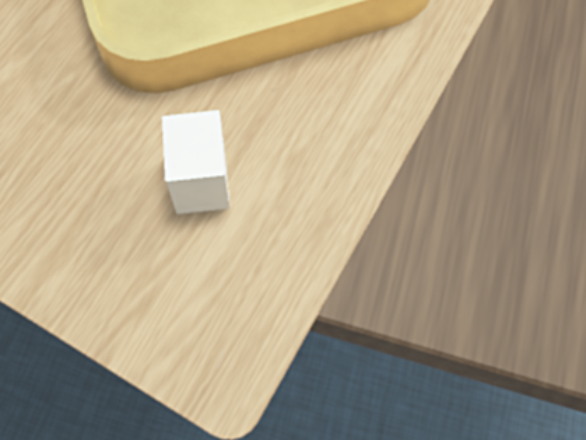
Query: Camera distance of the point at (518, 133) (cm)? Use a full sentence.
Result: Looking through the camera, the point at (518, 133) is about 41.0 centimeters away.
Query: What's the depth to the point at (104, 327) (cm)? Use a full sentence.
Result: The distance from the camera to the point at (104, 327) is 36.2 centimeters.
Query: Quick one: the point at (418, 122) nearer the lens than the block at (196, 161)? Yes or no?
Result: No.
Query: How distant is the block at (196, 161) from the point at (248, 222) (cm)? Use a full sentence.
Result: Measured point to point, the point at (248, 222) and the block at (196, 161) are 5.0 centimeters apart.
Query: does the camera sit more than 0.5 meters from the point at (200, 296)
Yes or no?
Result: No.
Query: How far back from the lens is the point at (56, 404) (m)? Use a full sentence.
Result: The estimated depth of the point at (56, 404) from the camera is 1.054 meters.
